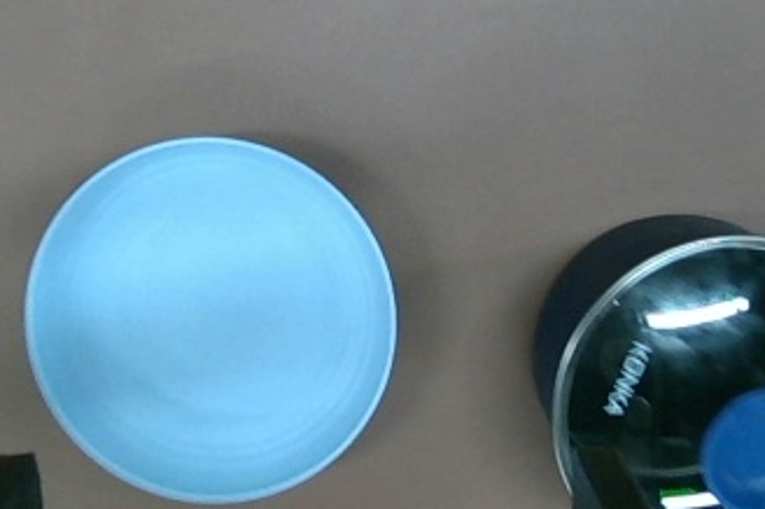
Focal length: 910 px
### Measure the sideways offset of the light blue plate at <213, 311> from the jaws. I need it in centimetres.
Looks like 7.1 centimetres left.

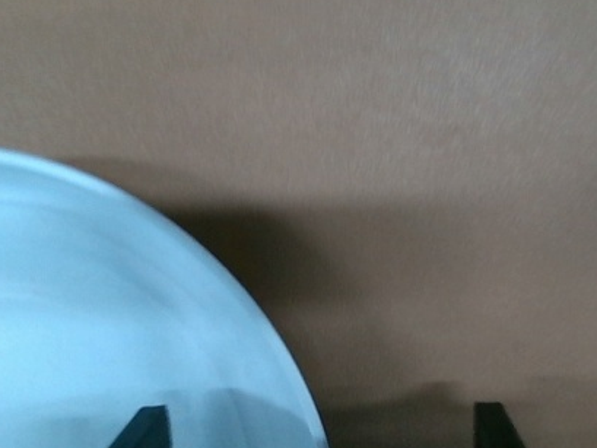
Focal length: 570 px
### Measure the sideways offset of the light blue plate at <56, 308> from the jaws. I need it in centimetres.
Looks like 7.6 centimetres left.

